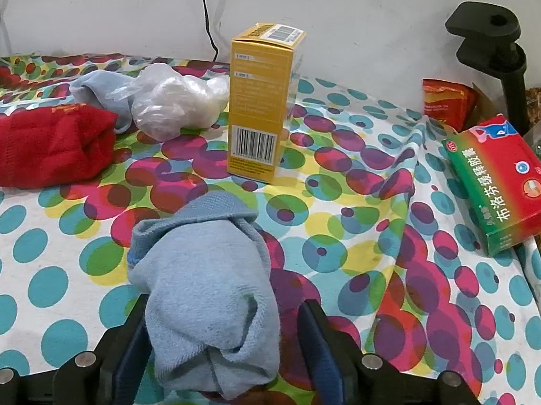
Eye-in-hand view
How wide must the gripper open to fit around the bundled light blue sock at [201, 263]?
approximately 0.041 metres

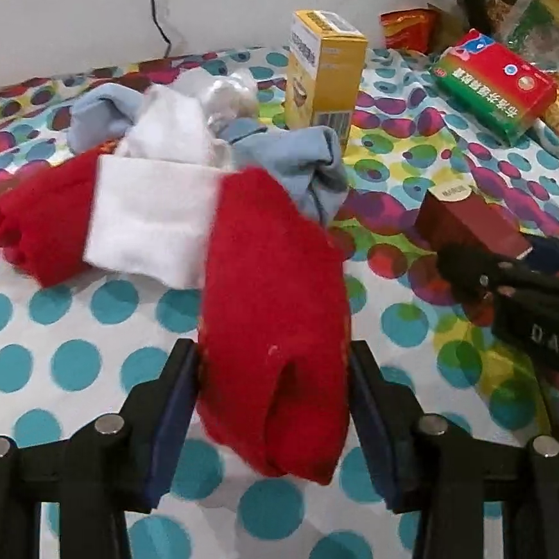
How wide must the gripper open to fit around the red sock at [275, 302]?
approximately 0.040 metres

